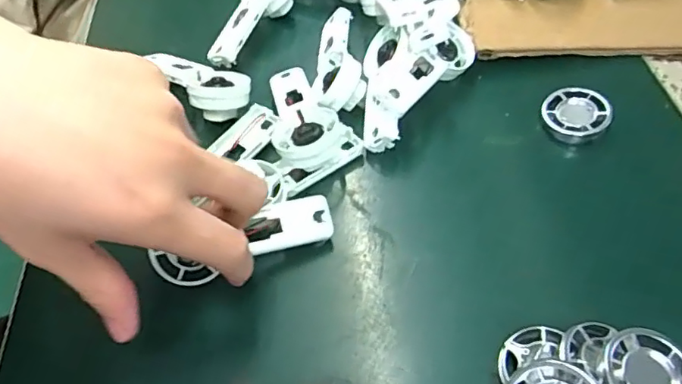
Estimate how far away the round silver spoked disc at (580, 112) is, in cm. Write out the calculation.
Endpoints: (540, 115), (613, 115)
Real size ≈ 4.5 cm
Size in the image = 613 - 540 = 73 px
Focal length ≈ 560 px
Depth = focal length * real size / size in the image = 560 * 4.5 / 73 = 34.5 cm
